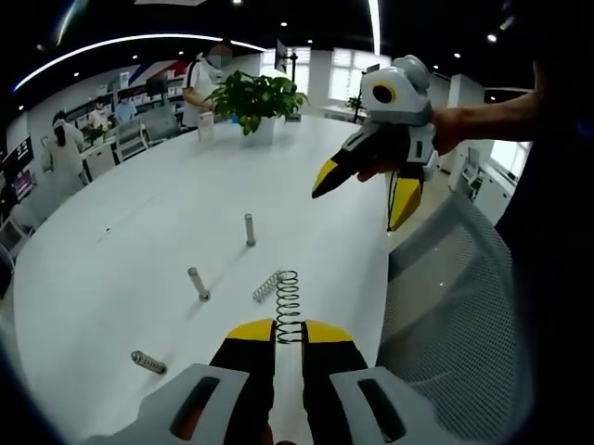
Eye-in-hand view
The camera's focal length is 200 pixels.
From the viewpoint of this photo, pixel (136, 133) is 1854 millimeters away.
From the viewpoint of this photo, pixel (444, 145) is 184 millimeters away.
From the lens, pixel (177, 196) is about 431 millimeters away.
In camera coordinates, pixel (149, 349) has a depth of 164 millimeters.
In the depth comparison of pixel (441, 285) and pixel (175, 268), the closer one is pixel (441, 285).
